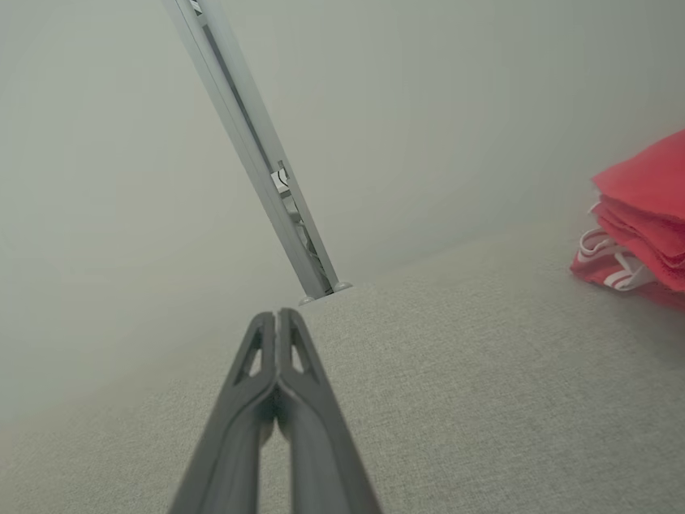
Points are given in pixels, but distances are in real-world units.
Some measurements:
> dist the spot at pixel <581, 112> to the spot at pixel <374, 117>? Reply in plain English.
Straight-line distance, the spot at pixel <581, 112> to the spot at pixel <374, 117>: 300 mm.
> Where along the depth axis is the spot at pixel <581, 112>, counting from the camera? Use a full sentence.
From the viewpoint of this photo, the spot at pixel <581, 112> is 643 mm away.
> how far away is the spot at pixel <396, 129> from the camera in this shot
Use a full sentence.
The spot at pixel <396, 129> lies at roughly 646 mm from the camera.
